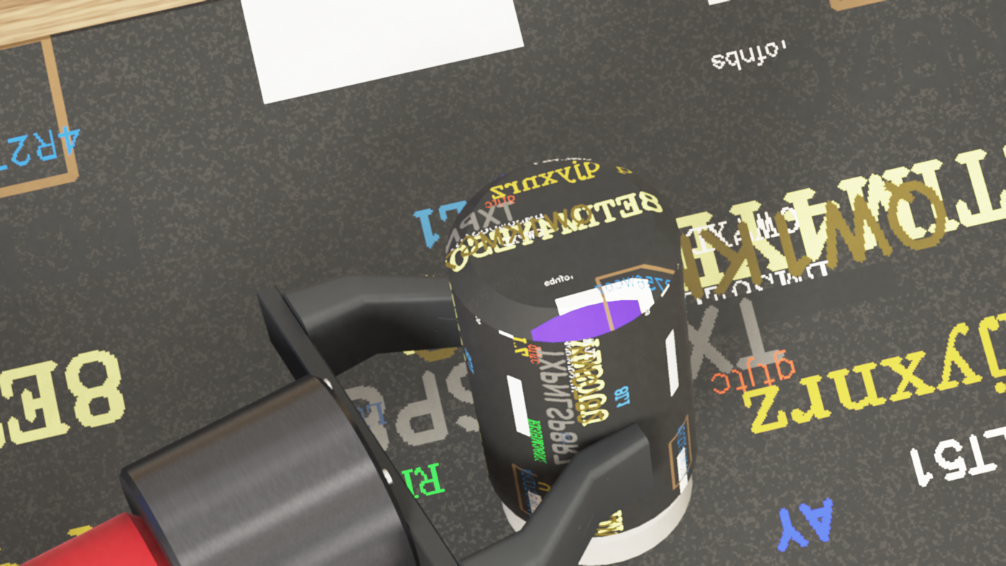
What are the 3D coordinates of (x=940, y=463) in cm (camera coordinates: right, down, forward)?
(13.6, 5.6, 80.9)

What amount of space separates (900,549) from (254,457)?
0.780 ft

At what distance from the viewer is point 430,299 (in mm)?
711

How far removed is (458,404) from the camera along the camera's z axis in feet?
2.66

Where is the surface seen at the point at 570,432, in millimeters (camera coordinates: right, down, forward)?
(18, 39, 677)

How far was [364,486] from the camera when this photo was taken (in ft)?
2.16

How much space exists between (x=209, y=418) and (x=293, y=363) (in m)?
0.10

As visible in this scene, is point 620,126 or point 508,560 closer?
point 508,560

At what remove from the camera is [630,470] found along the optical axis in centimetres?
67.8

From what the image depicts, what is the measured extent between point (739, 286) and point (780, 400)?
0.126ft

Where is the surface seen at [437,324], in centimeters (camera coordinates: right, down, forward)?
(-1.8, 1.1, 71.9)

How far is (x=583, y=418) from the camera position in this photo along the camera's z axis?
672 millimetres

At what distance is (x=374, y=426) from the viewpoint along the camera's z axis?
31.89 inches

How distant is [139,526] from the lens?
0.67 meters

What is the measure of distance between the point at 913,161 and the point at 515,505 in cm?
19.7

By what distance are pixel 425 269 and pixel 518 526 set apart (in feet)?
0.38

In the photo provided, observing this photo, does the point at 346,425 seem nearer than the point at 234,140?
Yes

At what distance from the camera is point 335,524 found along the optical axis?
65.6 cm

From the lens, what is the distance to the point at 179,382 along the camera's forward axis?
813mm

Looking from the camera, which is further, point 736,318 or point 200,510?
point 736,318

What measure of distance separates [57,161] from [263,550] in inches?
8.73
